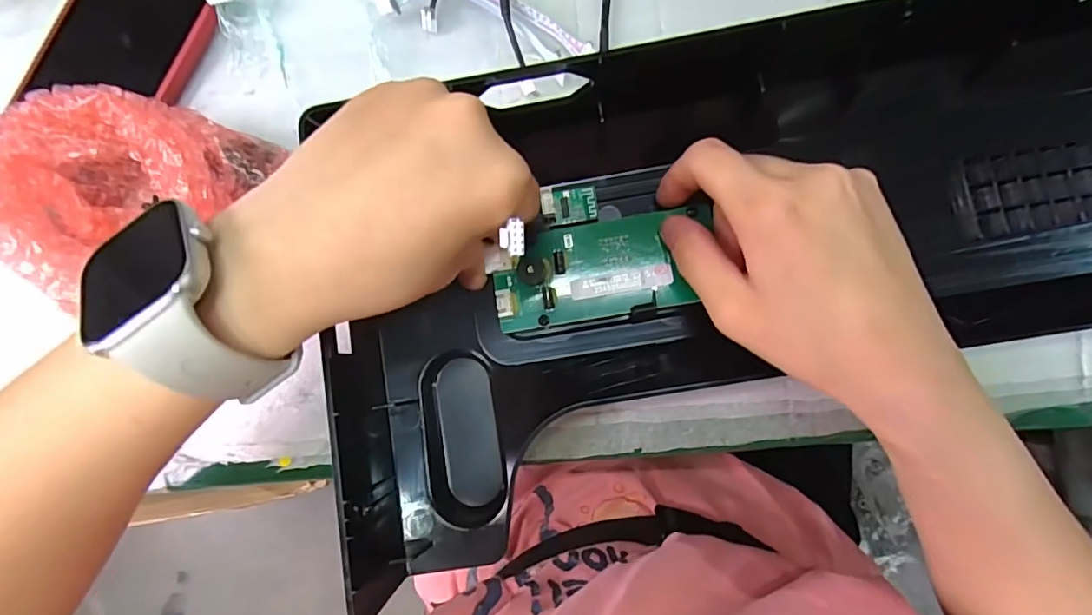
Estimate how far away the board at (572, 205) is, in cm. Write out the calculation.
Endpoints: (541, 205), (597, 205)
Physical span ≈ 2.8 cm
Span in pixels = 597 - 541 = 56 px
Focal length ≈ 530 px
Depth = focal length * physical span / span in pixels = 530 * 2.8 / 56 = 26.5 cm
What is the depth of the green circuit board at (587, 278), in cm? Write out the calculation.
Endpoints: (516, 259), (710, 224)
Physical span ≈ 9.5 cm
Span in pixels = sqrt((710 - 516)^2 + (259 - 224)^2) = 197 px
Depth = focal length * physical span / span in pixels = 530 * 9.5 / 197 = 25.6 cm
